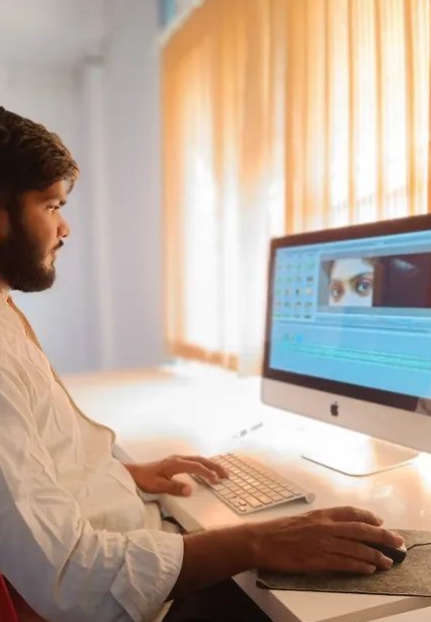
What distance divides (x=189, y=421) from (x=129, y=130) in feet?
8.79

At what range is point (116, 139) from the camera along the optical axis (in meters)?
4.13

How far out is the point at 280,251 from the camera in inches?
58.1

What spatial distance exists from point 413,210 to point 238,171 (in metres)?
1.08

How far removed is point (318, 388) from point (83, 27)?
3467 millimetres

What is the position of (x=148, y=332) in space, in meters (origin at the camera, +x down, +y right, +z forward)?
(0.13, -0.40, 3.66)

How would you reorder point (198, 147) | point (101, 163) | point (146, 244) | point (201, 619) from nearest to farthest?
1. point (201, 619)
2. point (198, 147)
3. point (146, 244)
4. point (101, 163)

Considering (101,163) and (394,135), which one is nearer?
(394,135)

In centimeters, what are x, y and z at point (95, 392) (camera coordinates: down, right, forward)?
(28, -41, 209)

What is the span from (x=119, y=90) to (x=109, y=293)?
1351 mm

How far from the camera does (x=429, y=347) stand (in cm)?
105

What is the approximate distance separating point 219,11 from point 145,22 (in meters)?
1.11

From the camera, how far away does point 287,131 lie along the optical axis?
1.99 metres

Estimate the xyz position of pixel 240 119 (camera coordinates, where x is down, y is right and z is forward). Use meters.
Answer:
(-0.72, 0.09, 2.39)

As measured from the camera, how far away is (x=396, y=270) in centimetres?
114

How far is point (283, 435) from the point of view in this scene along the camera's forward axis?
1431 mm

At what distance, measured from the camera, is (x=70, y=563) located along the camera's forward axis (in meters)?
0.71

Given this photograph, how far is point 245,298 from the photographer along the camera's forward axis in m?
2.31

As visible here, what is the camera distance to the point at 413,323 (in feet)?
3.57

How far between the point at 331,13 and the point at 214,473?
4.43 ft

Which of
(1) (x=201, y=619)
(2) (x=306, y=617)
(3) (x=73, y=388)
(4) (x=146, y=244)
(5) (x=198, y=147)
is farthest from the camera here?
(4) (x=146, y=244)

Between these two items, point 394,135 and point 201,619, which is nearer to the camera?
point 201,619

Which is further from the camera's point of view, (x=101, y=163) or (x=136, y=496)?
(x=101, y=163)
